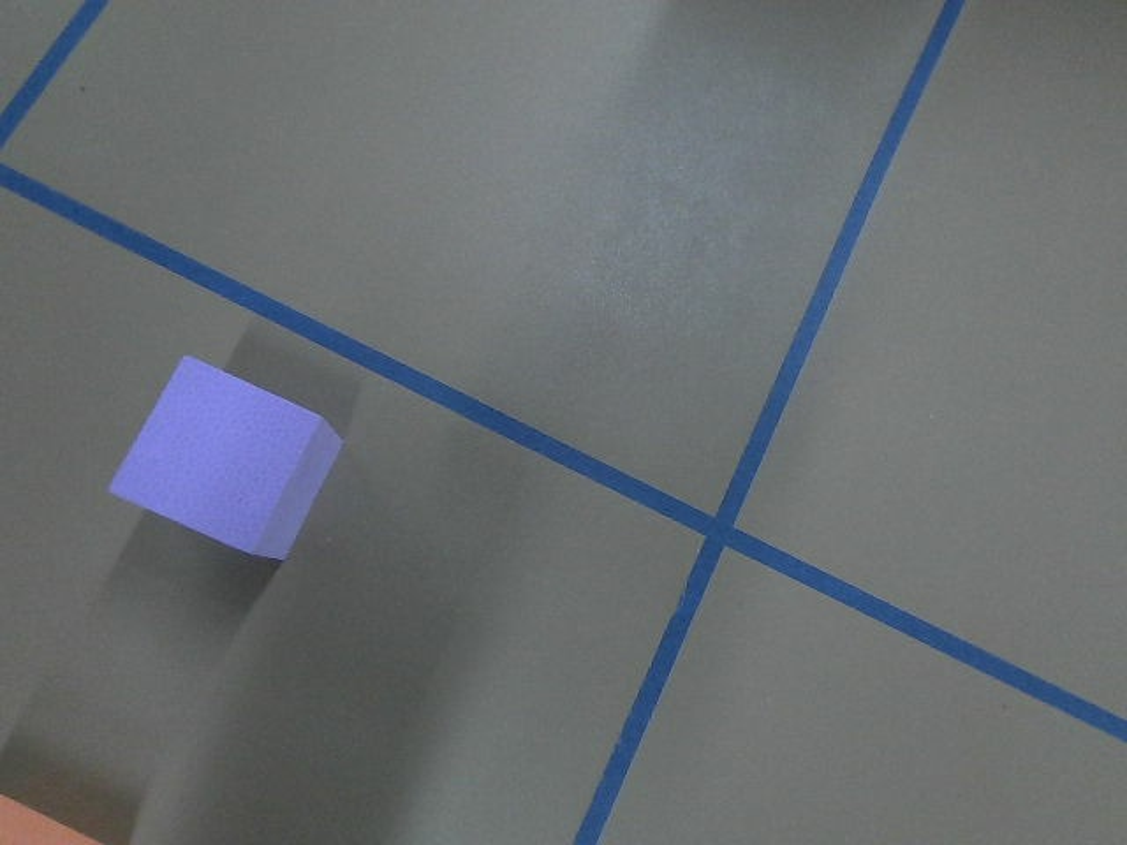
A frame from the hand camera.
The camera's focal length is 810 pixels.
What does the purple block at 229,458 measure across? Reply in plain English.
For the purple block at 229,458, the width is 7.5 cm.
